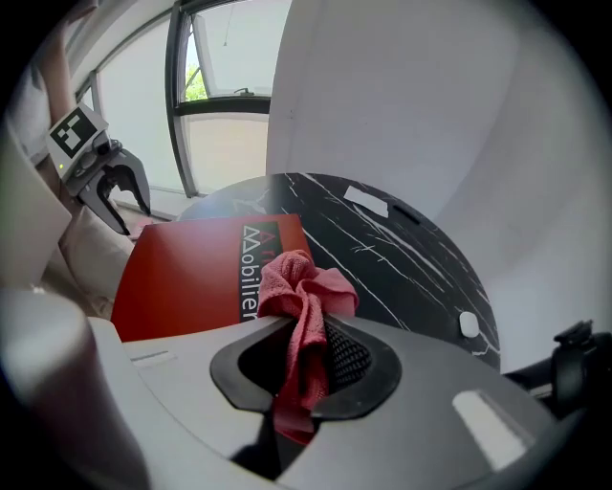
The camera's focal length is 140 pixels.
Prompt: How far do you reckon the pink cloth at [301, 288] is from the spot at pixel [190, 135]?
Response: About 144.5 centimeters.

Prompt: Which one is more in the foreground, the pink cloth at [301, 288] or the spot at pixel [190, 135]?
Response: The pink cloth at [301, 288].

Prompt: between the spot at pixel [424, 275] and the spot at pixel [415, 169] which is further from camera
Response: The spot at pixel [415, 169].

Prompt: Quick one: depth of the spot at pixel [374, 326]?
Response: About 7.3 centimeters.

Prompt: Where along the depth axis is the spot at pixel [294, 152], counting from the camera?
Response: About 60.6 centimeters.

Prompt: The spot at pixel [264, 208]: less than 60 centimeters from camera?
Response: Yes.

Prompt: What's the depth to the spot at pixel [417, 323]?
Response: About 17.1 centimeters.

